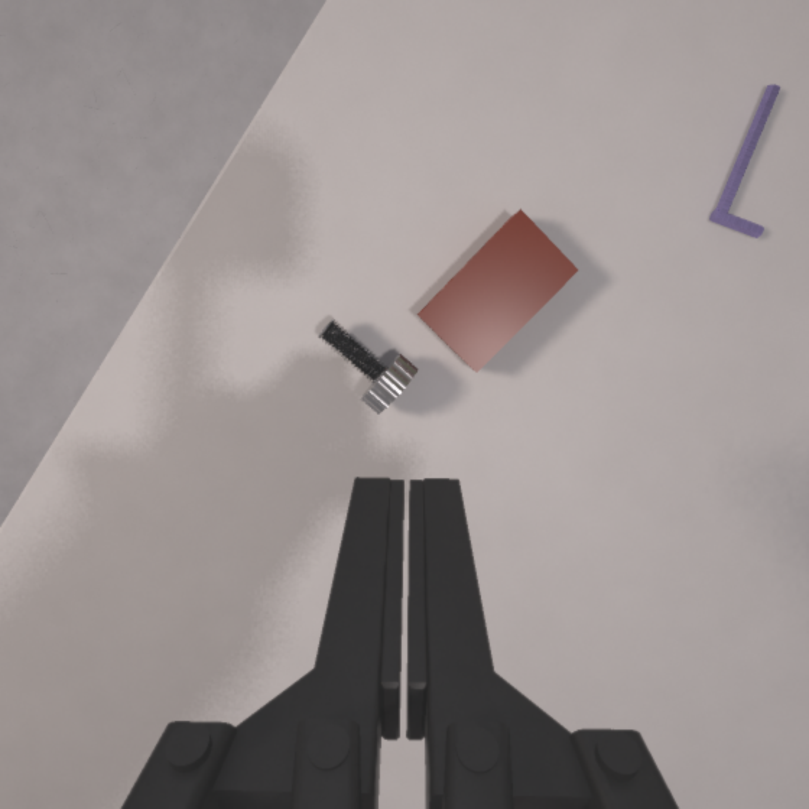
- Ignoring left-right and up-down, how far ahead of the fingers along the gripper's pointing direction is the bolt, in cm?
- Approx. 11cm.
- In 3D, how far are the fingertips from the block, in cm?
- Approx. 13cm.
- Give the distance from the end effector fingertips to the hex key. I need it in cm.
- Approx. 20cm.
- From this vantage point, how far off is the spot at (351, 10), in cm?
- Approx. 21cm.
- how far r the fingers from the spot at (153, 425)
I need it in cm.
- Approx. 17cm.
- State the lateral offset of the spot at (710, 585) with respect to the gripper tips. I need it in cm.
- 13cm right.
- Please check if the fingers are aligned to the bolt within 2cm. True or false?
- False.
